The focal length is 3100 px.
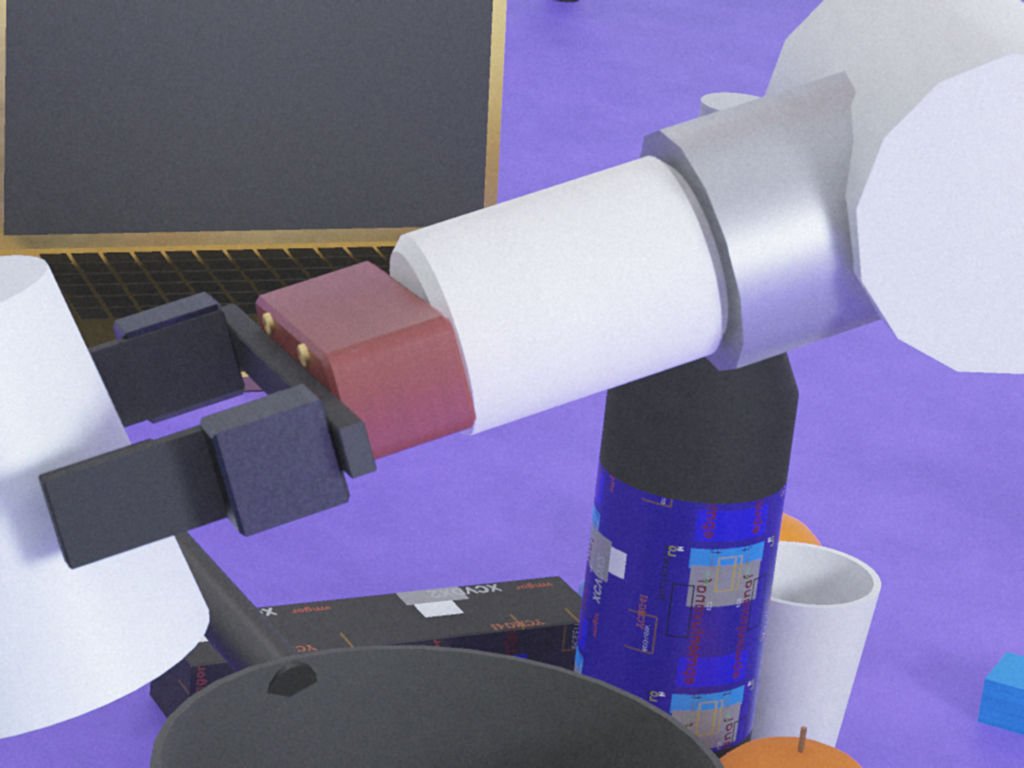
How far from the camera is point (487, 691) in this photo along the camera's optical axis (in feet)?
3.764

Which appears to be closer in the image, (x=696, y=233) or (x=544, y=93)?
(x=696, y=233)

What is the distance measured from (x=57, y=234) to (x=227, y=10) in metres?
0.167

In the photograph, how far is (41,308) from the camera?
65.2 centimetres

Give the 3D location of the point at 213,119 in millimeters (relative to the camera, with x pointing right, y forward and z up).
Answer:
(-179, 1854, 158)

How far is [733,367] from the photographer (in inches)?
27.89

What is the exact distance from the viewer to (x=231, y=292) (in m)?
1.795

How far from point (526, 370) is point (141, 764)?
637 mm

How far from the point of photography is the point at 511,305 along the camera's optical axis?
67.8cm

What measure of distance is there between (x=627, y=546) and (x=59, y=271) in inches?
26.13

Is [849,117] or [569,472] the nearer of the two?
[849,117]

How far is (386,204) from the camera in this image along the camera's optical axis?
1.906 m

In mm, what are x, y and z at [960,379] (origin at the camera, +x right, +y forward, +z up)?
(263, 1815, 3)

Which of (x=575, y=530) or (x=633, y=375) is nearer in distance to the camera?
(x=633, y=375)

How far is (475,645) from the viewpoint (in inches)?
52.86

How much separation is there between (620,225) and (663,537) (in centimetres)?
53.8

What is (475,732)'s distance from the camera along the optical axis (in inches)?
45.40

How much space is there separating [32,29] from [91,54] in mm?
38

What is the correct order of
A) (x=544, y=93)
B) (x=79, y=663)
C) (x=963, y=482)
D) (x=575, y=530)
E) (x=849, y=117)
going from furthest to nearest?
(x=544, y=93) → (x=963, y=482) → (x=575, y=530) → (x=849, y=117) → (x=79, y=663)

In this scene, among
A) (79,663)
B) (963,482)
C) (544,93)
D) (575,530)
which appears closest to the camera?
(79,663)

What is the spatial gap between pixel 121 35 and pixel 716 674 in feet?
2.414

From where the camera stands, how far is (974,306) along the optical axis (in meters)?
0.696

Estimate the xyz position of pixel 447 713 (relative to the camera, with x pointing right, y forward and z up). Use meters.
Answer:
(-0.024, 1.151, -0.122)
